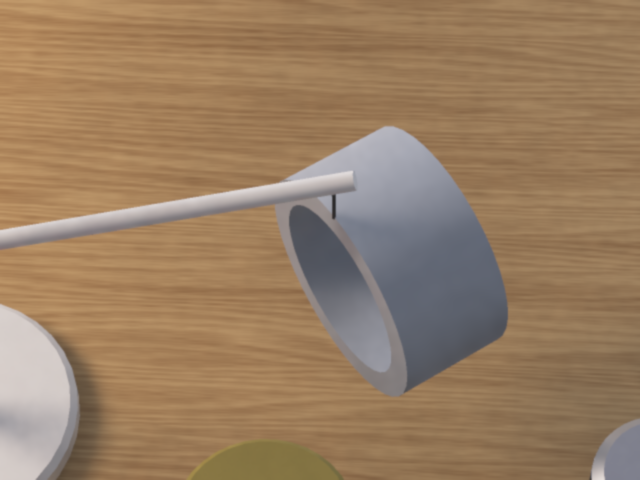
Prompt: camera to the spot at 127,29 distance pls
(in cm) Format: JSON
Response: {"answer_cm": 100.8}

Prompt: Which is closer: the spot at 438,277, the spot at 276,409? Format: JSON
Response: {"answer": "spot at 438,277"}

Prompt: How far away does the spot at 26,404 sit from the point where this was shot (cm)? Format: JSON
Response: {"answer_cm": 87.6}

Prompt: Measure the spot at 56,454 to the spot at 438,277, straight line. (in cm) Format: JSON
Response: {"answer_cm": 21.1}

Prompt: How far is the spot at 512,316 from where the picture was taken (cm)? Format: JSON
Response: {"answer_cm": 91.4}

